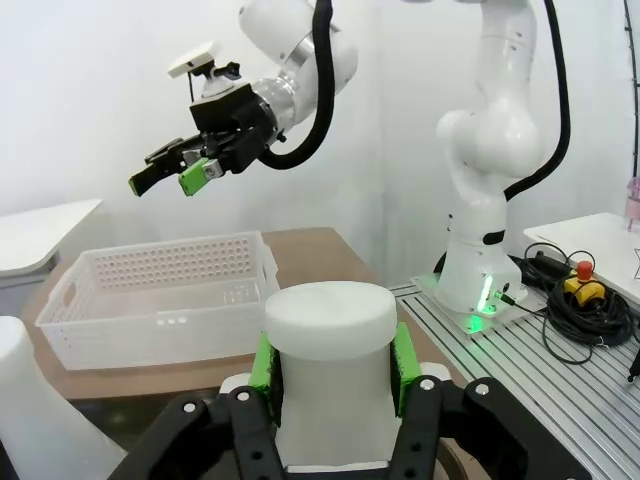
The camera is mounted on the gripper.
(1) I'm wondering how far the spot at pixel (595, 420) is from the spot at pixel (261, 276). (in centimeters) Roughly is fine. Format: JSON
Solution: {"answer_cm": 57}
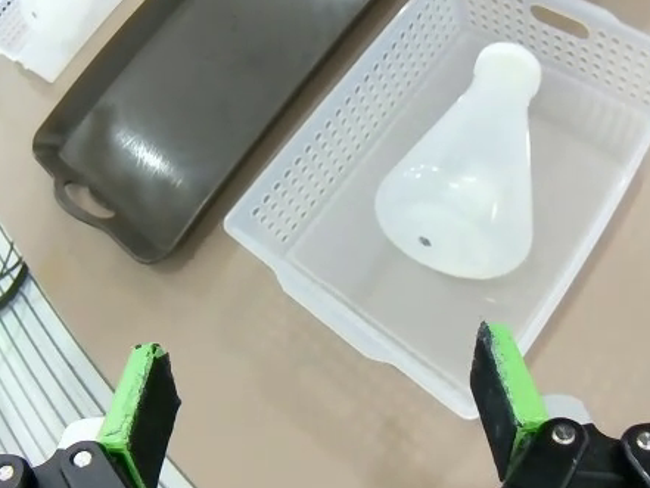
(2) I'm wondering how far the spot at pixel (325, 193) is from the spot at pixel (53, 173). (in centimeters) Roughly is fine. Format: JSON
Solution: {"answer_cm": 31}
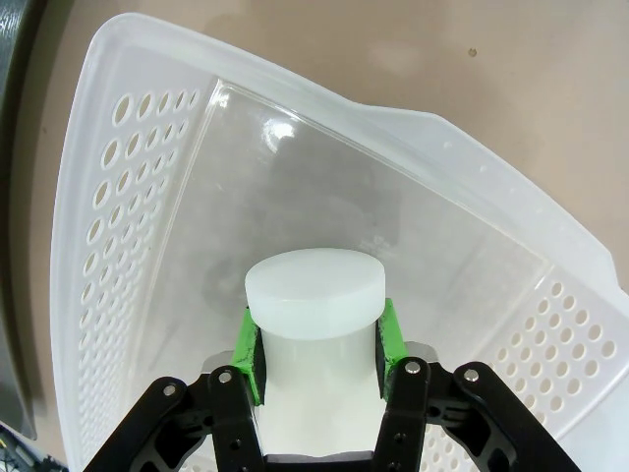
(3) I'm wondering how far the spot at pixel (381, 216) is from the spot at pixel (427, 102). (in centimeters) Roughly is fine. Format: JSON
Solution: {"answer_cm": 5}
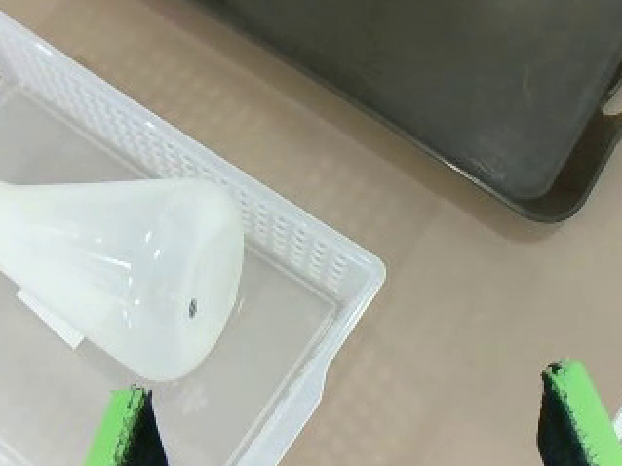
(4) I'm wondering how far the spot at pixel (168, 102) is from the spot at pixel (379, 203). (in centimeters) Roughly is fine. Format: JSON
Solution: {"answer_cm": 15}
